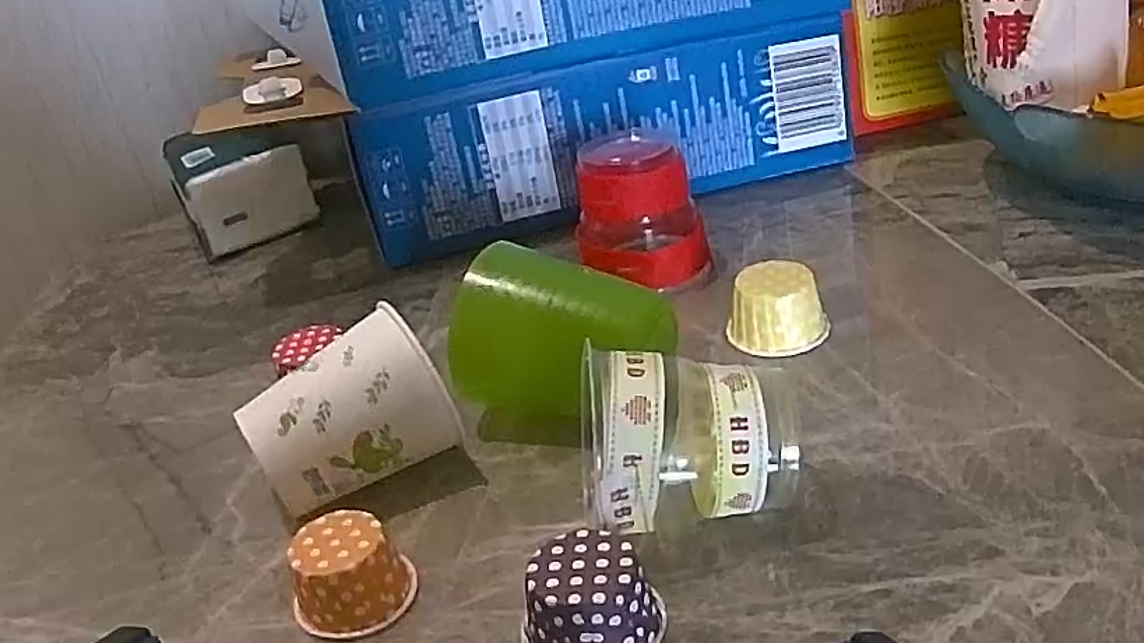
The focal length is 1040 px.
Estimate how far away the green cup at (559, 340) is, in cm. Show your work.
True size ≈ 6.4 cm
Edge pixels: (535, 416), (583, 267)
Size in pixels = √((583 - 535)² + (416 - 267)²) = 157 px
Distance = focal length × true size / size in pixels = 1040 × 6.4 / 157 = 42.4 cm
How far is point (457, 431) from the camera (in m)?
0.42
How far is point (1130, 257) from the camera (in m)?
0.46
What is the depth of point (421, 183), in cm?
58.1
